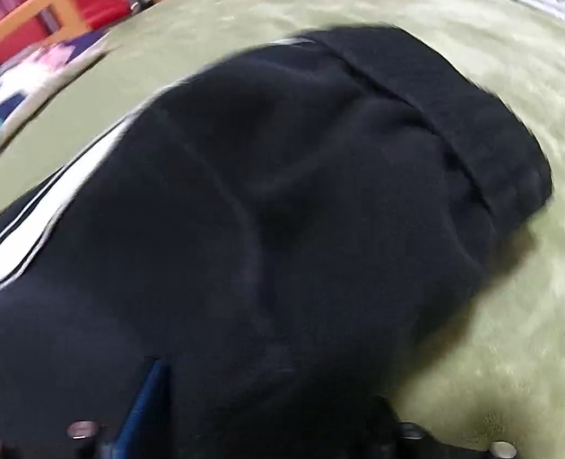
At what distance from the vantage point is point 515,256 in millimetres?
124

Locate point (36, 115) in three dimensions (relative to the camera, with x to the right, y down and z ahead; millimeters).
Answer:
(-437, -232, 473)

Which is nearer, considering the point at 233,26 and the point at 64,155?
the point at 64,155

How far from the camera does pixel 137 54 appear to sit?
0.481 metres

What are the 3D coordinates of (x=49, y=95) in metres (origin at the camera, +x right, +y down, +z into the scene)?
(-0.424, -0.275, 0.489)

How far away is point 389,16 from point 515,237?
1.120 ft

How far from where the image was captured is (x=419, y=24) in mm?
314

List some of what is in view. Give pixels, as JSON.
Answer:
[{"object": "pants", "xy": [294, 235]}]

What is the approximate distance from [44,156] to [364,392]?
0.406 m

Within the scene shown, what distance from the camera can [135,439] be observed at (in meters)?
0.066

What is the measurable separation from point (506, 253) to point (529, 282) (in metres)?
0.017

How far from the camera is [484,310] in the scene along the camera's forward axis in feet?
0.374

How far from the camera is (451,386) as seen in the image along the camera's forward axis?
10.0 cm

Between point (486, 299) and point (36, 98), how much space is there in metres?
0.684

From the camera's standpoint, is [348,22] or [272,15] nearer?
[348,22]

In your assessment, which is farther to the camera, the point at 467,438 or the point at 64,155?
the point at 64,155

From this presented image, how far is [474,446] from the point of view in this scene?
0.083m

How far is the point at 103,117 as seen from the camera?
32.9 cm
